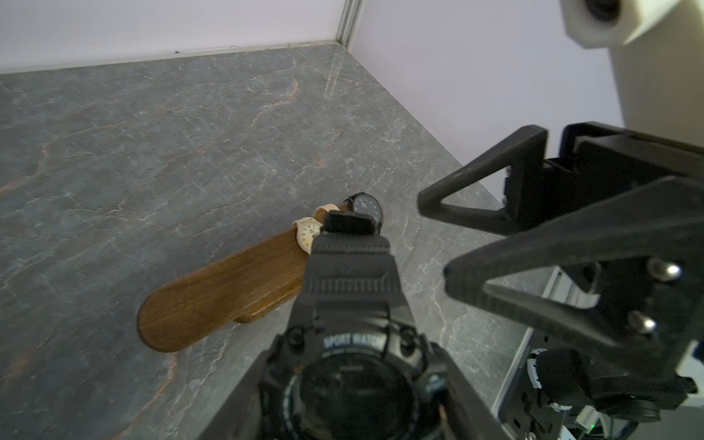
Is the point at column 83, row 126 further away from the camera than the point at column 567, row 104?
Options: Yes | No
No
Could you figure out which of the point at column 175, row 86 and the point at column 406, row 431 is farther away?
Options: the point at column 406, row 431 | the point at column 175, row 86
the point at column 175, row 86
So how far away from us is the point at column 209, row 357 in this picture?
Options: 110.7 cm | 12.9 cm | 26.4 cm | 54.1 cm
26.4 cm
